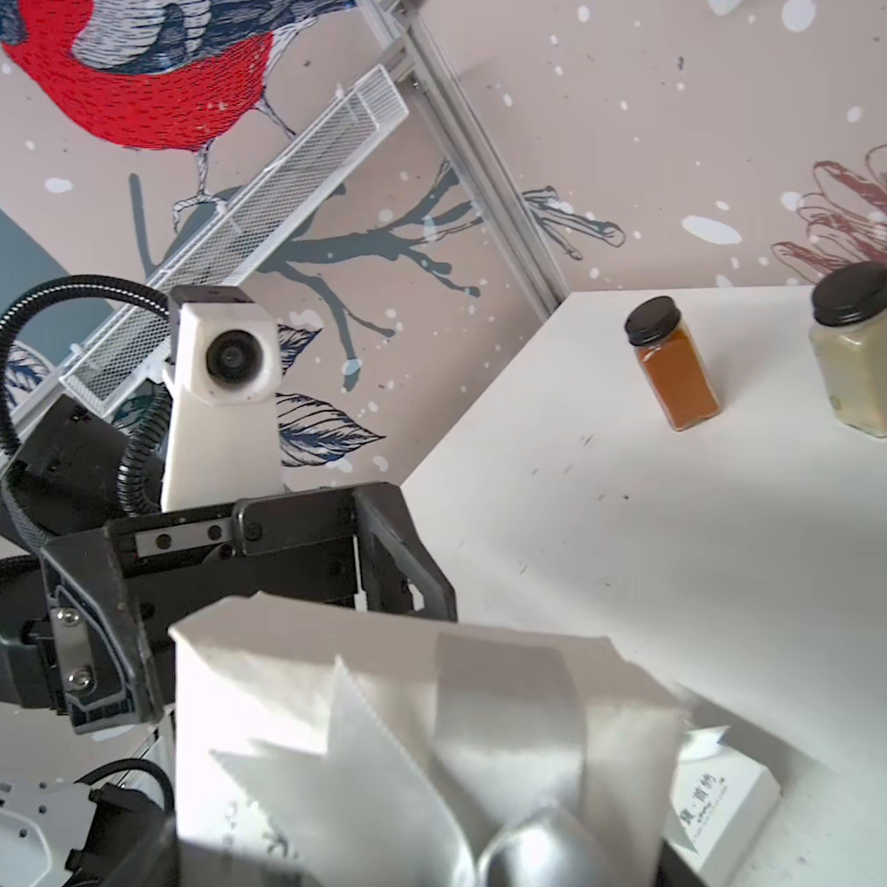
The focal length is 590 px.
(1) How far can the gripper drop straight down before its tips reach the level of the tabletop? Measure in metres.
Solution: I'd estimate 0.29 metres.
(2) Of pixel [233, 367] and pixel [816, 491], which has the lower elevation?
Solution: Pixel [816, 491] is lower.
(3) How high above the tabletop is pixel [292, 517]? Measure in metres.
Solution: It's 0.28 metres up.
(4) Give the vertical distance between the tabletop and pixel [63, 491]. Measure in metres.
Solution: It's 0.34 metres up.
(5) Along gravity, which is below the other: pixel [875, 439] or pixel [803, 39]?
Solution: It's pixel [875, 439].
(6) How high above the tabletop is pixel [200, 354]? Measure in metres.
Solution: Its height is 0.35 metres.
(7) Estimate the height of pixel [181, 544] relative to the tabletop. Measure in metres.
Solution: It's 0.30 metres up.
